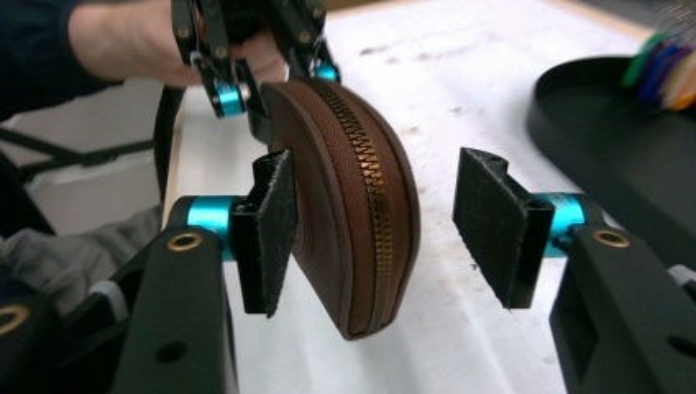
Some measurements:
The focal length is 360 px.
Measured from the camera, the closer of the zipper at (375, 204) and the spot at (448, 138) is the zipper at (375, 204).
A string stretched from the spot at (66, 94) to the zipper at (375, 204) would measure 364mm.
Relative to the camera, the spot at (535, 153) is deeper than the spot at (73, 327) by 216mm.
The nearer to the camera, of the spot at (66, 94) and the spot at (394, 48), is the spot at (66, 94).
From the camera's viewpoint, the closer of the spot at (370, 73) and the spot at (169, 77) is the spot at (169, 77).
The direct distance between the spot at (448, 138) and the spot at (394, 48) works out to 194mm.
